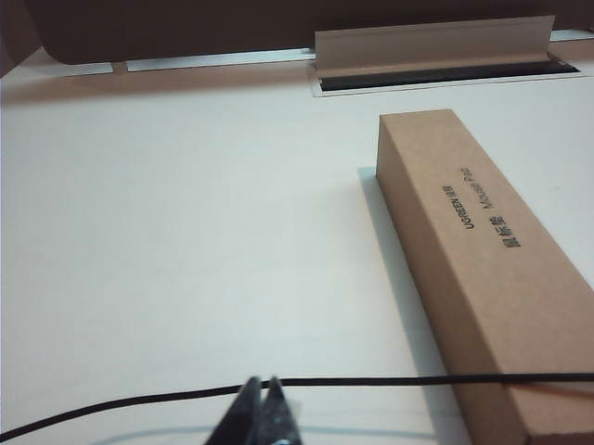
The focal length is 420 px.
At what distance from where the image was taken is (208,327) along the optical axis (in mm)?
287

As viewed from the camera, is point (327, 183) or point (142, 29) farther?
point (142, 29)

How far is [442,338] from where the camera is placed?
0.257m

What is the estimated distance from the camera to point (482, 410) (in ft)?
0.676

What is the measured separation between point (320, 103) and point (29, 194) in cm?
35.6

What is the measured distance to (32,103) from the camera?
611mm

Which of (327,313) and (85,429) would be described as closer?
(85,429)

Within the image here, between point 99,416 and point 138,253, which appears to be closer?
point 99,416

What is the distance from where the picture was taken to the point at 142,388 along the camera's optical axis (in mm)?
255

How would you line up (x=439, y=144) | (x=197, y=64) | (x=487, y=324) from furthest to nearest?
(x=197, y=64), (x=439, y=144), (x=487, y=324)

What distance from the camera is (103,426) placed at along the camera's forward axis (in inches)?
9.37

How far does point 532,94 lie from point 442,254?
1.407 ft

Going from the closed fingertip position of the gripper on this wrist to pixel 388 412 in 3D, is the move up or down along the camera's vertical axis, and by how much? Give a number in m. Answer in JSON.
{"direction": "down", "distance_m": 0.068}

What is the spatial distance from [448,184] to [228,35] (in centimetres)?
50.1

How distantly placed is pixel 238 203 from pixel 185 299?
119 millimetres

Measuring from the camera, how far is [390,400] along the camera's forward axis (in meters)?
0.242

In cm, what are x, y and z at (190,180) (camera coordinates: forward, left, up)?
(43.3, 11.7, 4.5)

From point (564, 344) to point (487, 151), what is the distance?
0.990 ft

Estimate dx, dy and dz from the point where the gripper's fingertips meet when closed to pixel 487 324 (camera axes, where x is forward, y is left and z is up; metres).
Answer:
(0.107, -0.096, -0.010)

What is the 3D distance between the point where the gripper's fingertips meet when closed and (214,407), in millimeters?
169

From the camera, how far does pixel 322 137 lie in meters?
0.491

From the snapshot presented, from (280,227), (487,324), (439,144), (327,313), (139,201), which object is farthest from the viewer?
(139,201)

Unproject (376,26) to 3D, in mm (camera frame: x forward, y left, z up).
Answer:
(663, -112, 309)

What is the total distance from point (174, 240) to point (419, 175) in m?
0.207

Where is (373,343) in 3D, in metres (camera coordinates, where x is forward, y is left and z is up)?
(0.272, -0.044, -0.077)

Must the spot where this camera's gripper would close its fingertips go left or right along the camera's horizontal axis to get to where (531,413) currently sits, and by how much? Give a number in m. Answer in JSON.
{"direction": "right", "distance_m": 0.100}

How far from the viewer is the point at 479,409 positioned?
0.210 metres
